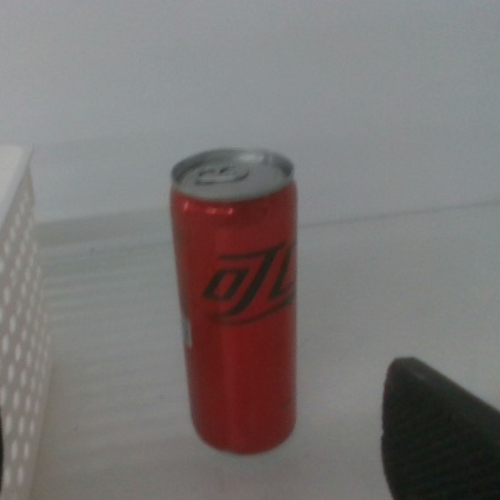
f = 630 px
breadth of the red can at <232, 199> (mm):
51
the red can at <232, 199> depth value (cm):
25.3
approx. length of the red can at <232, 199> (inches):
6.0
